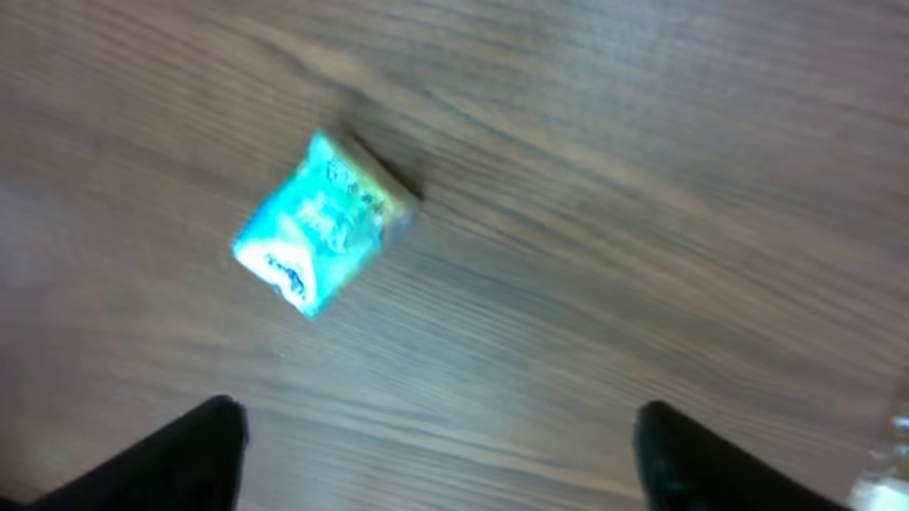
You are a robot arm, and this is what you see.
State the distance between the gripper fingertips and the teal packet. Report lengths in m. Reply in plain English. Close to 0.120 m.
